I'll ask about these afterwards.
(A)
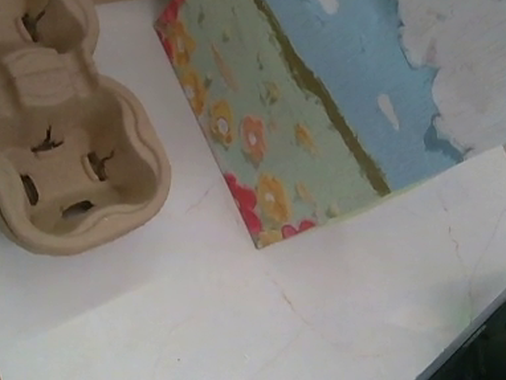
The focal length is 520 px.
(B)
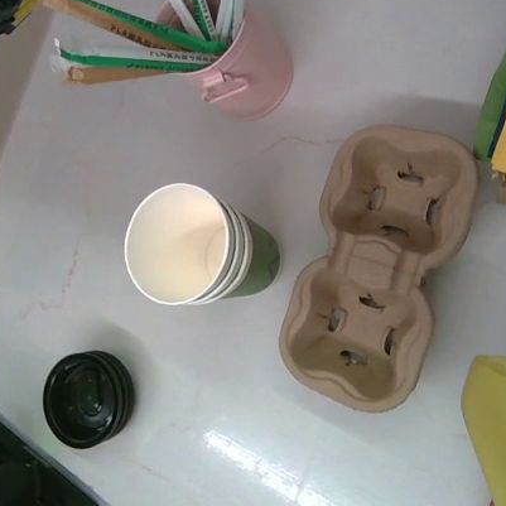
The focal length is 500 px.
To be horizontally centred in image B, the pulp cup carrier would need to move left.
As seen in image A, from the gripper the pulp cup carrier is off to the left.
